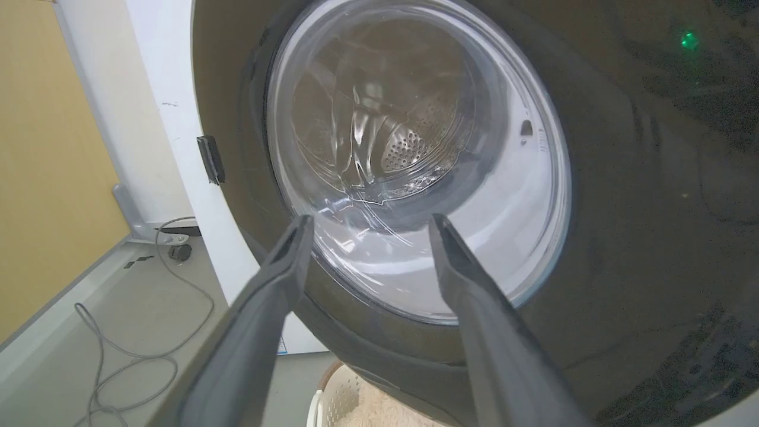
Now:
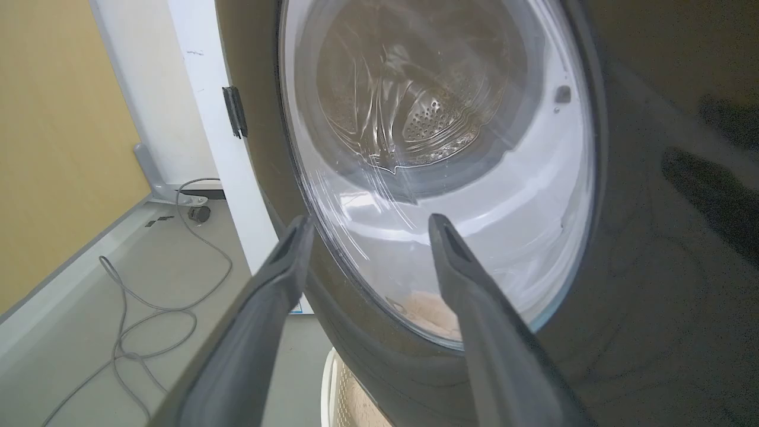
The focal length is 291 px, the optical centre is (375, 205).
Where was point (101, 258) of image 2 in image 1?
[76, 305]
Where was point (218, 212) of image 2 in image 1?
[199, 249]
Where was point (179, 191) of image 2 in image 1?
[159, 229]
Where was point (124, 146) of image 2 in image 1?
[102, 187]
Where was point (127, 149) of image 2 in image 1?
[106, 191]
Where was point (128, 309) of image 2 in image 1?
[105, 359]
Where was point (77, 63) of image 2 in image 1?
[54, 108]
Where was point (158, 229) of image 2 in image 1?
[137, 271]
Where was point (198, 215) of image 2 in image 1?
[179, 254]
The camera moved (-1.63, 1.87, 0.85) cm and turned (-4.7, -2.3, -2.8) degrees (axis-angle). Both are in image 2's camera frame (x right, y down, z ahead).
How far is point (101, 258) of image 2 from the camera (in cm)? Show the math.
In image 1: (76, 305)
Lens distortion: too large to triangulate
Estimated depth ≈ 83.6 cm
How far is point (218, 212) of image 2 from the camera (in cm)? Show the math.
In image 1: (199, 249)
Lens distortion: small
Without the rotation = (199, 249) rotated by (4.7, 2.3, 2.8) degrees = (215, 216)
Parallax in y = 216 − 212 = 4 px, too small to triangulate
Estimated depth ≈ 104.0 cm
